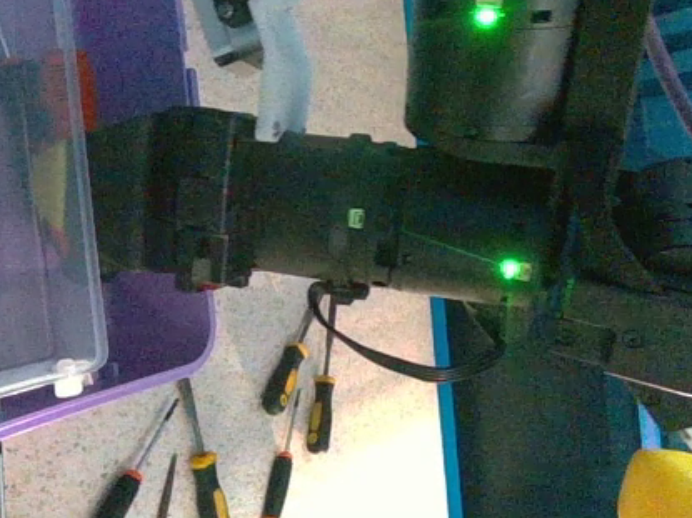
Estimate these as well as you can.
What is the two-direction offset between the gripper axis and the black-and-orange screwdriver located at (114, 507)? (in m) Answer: left 0.095, down 0.204
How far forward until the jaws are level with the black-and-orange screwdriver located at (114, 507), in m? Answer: 0.169
